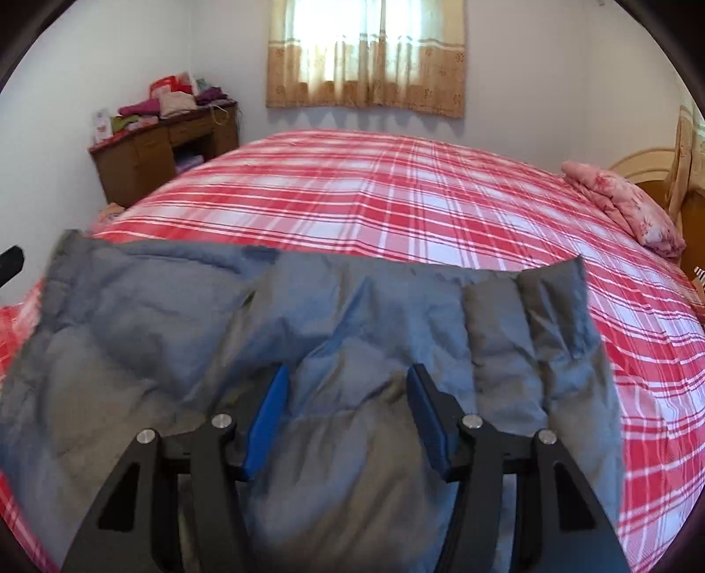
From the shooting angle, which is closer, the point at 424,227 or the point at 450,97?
the point at 424,227

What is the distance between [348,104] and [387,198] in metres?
1.666

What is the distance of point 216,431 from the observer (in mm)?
65

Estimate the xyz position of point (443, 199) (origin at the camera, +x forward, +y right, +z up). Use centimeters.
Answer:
(42.9, 17.1, 17.3)

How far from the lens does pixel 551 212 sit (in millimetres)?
454

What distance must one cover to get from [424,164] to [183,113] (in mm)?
1697

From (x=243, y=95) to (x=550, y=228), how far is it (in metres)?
2.317

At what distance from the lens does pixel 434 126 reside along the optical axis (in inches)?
61.23

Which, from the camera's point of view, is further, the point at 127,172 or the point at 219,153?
the point at 219,153

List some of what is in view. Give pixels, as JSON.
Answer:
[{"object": "jacket", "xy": [176, 317]}]

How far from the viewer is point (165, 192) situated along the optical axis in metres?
0.487

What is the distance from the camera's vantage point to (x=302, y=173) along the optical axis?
52.1 centimetres

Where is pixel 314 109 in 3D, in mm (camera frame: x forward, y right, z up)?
(1665, -225, 1416)

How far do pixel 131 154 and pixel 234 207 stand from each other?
1353 millimetres

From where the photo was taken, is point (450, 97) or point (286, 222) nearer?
point (286, 222)

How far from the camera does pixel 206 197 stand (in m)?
0.440

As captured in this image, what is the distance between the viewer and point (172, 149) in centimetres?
134.7

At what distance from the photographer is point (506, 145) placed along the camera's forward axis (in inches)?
57.25
